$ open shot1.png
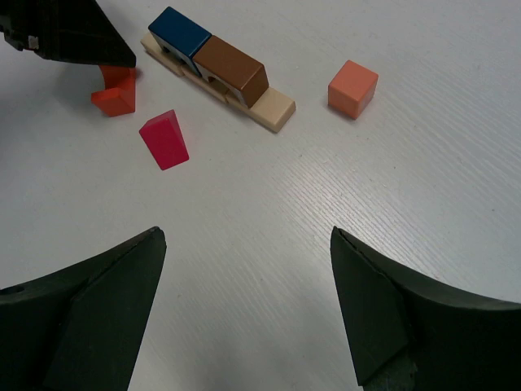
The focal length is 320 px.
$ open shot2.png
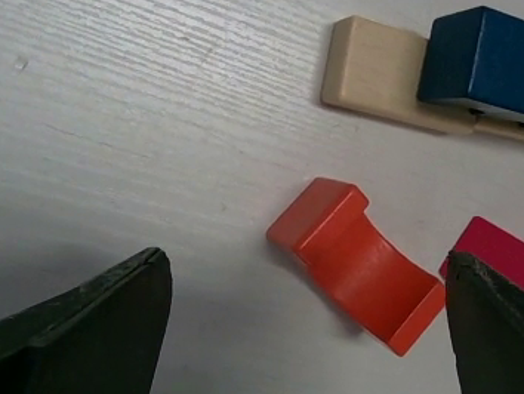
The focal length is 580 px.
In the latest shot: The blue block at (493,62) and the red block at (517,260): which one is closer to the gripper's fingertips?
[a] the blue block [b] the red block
[a] the blue block

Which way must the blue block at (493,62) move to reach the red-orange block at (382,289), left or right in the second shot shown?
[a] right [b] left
[b] left

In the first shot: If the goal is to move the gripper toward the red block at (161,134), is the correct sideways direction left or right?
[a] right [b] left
[b] left

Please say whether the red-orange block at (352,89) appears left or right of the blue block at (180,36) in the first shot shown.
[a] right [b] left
[a] right

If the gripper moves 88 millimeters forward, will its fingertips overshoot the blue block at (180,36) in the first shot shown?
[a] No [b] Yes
[a] No

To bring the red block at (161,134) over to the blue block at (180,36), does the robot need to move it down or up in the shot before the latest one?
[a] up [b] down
[a] up

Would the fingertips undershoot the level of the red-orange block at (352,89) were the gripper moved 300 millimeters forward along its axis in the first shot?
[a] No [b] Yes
[a] No

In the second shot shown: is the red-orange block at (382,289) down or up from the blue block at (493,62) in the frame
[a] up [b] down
[b] down

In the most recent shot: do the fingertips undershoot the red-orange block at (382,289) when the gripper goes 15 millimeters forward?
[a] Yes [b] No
[a] Yes

